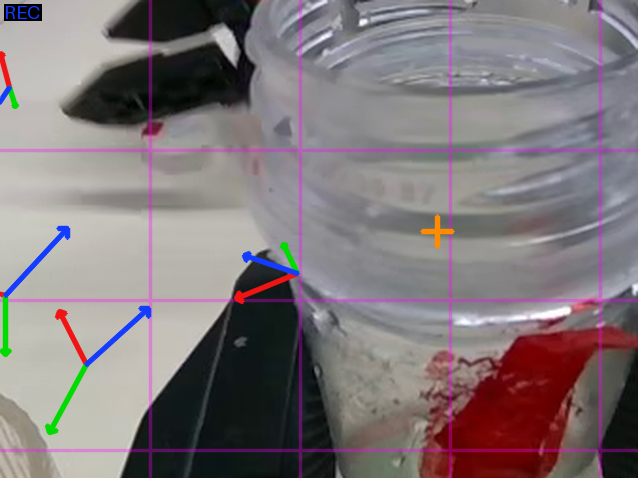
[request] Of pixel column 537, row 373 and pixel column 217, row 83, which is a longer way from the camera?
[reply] Pixel column 217, row 83
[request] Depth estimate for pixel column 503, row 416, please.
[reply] ~6.4 centimeters
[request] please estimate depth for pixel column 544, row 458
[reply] ~6.7 centimeters
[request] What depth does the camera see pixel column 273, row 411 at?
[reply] ~6.3 centimeters
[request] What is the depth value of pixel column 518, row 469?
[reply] ~6.7 centimeters
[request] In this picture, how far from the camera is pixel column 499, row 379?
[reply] ~6.2 centimeters
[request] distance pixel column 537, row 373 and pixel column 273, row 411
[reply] ~2.2 centimeters
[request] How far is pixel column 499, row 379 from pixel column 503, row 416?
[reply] ~0.4 centimeters
